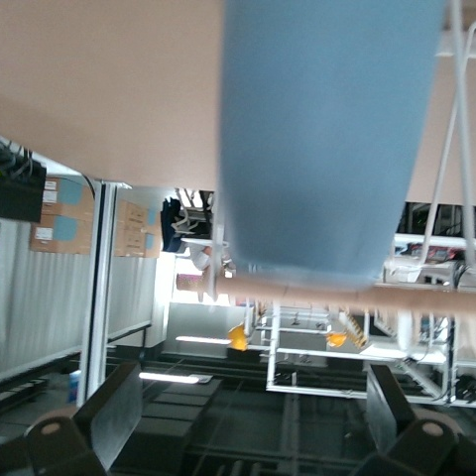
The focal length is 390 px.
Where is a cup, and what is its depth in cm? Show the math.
Location: (324, 138)
Opposite edges: (220, 132), (419, 142)
Apparent size = √((419 − 220)² + (142 − 132)²) = 199 px
Physical size ≈ 9.9 cm
Distance = focal length × physical size ÷ apparent size = 390 × 9.9 ÷ 199 = 19.4 cm
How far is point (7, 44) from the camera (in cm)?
30.3
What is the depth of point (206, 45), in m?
0.28
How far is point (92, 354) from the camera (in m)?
0.95
